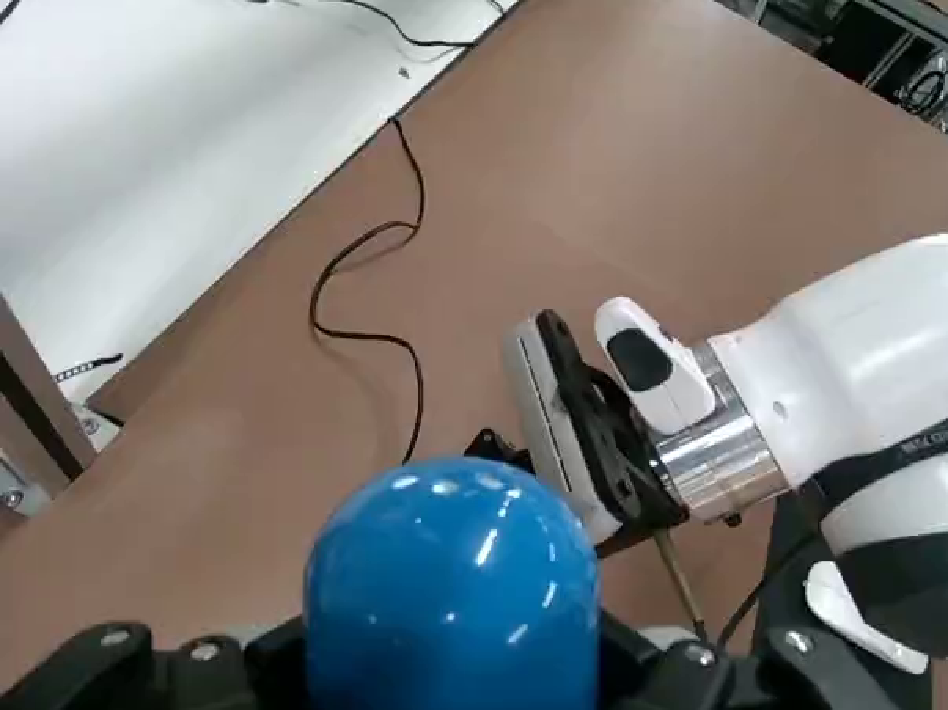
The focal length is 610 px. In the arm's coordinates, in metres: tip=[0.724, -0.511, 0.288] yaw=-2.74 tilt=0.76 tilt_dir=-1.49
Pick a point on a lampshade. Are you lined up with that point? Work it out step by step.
Lampshade: pixel (451, 583)
Spot straight below the gripper: (473, 578)
Offset right in the picture ≈ -0.015 m
Offset up in the picture ≈ -0.015 m
Picture right, in the arm's axes = (cos(yaw), sin(yaw)) = (cos(-2.74), sin(-2.74)) = (-0.920, -0.391)
Picture up, in the arm's axes = (-sin(yaw), cos(yaw)) = (0.391, -0.920)
Move = offset right · picture right + offset up · picture up = -0.015 · (-0.920, -0.391) + (-0.015) · (0.391, -0.920) = (0.008, 0.020) m
Goal = tip + move = (0.724, -0.511) + (0.008, 0.020) = (0.732, -0.491) m
Length of the move = √(0.008² + 0.020²) = 0.022 m
Lined up (within 0.02 m)? 0.022 ≥ 0.02, so no
